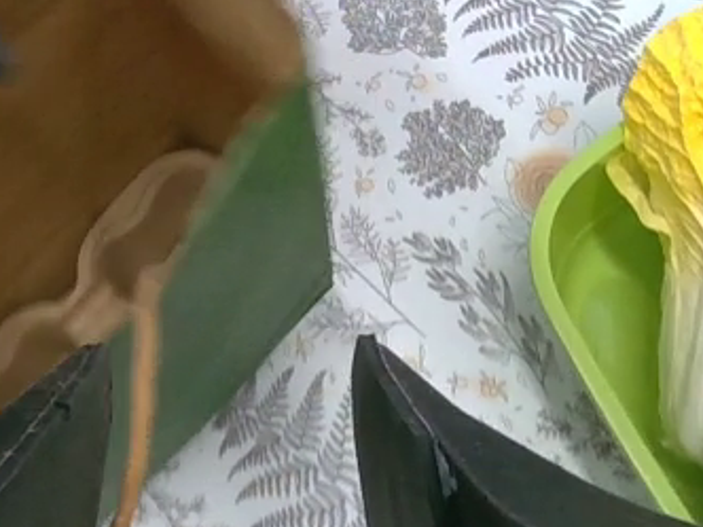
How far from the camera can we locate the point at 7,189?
34.0 centimetres

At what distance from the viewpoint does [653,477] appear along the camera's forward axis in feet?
1.16

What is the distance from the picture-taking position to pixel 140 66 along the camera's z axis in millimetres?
345

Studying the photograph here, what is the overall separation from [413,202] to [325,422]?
133 mm

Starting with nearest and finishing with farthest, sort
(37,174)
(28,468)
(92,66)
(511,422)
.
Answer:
(28,468) → (92,66) → (37,174) → (511,422)

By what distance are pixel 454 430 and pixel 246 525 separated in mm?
355

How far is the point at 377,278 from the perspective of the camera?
0.47 meters

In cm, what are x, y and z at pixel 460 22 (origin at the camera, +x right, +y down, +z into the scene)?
(6.4, -14.6, 51.2)

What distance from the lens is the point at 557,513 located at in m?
0.08

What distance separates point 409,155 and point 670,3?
0.18 m

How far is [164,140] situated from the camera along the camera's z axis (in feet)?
1.37

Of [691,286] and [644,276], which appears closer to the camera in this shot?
[691,286]

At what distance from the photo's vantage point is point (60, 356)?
41.8 cm

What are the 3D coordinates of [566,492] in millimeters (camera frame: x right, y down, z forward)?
(21, 23, 86)

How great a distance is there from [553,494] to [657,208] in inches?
13.33

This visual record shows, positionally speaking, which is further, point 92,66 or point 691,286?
point 691,286

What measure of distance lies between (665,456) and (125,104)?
0.999 ft

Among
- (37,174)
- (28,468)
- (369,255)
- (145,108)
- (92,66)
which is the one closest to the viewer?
(28,468)

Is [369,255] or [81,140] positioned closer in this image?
[81,140]

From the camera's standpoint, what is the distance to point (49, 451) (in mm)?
98

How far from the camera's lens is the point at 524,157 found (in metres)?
0.48

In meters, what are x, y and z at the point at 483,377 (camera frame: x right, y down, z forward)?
(0.068, 0.060, 0.448)

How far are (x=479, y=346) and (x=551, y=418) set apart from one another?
0.165 ft
